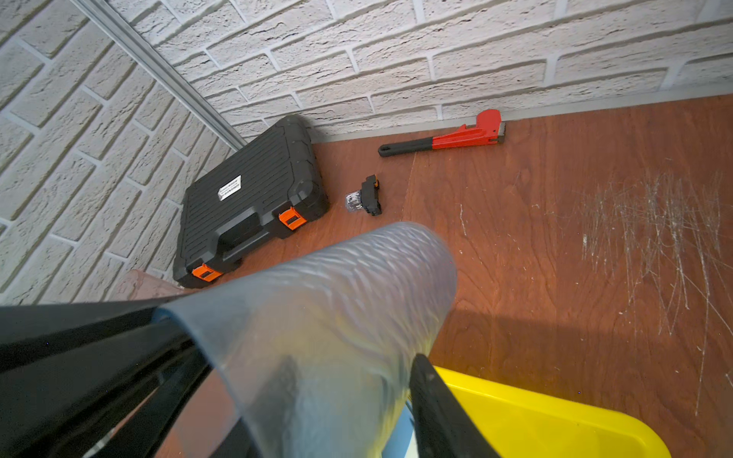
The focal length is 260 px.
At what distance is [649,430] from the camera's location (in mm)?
174

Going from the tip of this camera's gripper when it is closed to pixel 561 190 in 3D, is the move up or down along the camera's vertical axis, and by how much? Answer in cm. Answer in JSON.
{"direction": "up", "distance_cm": 9.4}

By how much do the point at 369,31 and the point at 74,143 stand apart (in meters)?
0.617

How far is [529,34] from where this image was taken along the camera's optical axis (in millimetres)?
369

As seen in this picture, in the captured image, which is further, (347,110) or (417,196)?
(347,110)

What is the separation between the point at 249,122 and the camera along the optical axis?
73.6 cm

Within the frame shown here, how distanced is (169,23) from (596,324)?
2.797 ft

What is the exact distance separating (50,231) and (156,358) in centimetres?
67.0

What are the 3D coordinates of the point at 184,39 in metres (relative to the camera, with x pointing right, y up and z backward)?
(-0.361, 0.374, -0.558)

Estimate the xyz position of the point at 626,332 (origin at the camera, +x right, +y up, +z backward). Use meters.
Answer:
(0.288, -0.107, -0.269)

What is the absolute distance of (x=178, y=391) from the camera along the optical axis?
93 millimetres

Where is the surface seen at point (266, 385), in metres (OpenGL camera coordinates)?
(-0.020, -0.036, -0.061)

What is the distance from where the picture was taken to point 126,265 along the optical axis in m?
0.604

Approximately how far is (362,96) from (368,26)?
0.436ft

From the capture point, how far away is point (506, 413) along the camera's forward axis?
0.278 meters

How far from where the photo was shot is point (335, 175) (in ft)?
1.882

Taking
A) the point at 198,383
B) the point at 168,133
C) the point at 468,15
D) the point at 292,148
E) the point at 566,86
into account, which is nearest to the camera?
the point at 198,383

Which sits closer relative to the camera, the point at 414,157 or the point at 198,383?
the point at 198,383

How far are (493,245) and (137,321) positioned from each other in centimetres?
39.1

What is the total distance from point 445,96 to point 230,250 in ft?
1.690

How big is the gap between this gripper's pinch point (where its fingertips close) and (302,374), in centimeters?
3.3

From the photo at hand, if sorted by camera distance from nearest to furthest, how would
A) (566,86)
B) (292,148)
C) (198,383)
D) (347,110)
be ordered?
(198,383)
(566,86)
(292,148)
(347,110)

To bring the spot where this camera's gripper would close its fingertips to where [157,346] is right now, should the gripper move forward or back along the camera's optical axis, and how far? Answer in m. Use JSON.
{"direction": "back", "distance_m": 0.017}

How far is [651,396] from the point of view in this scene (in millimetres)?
243

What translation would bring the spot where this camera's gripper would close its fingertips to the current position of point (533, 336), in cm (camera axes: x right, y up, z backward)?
(21.5, -7.4, -20.7)

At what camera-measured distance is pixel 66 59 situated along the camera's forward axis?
502 millimetres
